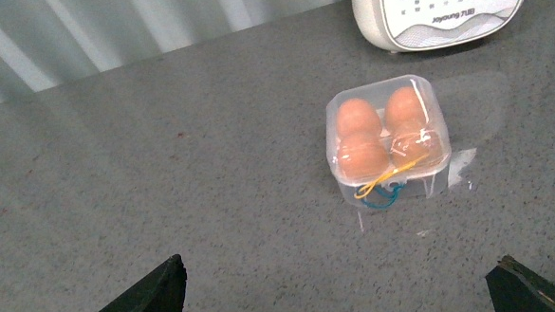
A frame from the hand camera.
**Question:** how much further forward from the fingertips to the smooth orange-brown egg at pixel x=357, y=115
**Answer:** Approx. 24.6 cm.

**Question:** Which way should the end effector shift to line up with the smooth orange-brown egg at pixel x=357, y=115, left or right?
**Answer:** Confirmed: right.

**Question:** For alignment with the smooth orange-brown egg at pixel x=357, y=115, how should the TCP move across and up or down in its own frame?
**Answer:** Move the gripper 3.9 cm to the right and 4.1 cm down.

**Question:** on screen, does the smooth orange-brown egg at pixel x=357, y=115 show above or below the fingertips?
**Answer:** In the photo, the smooth orange-brown egg at pixel x=357, y=115 is above the fingertips.

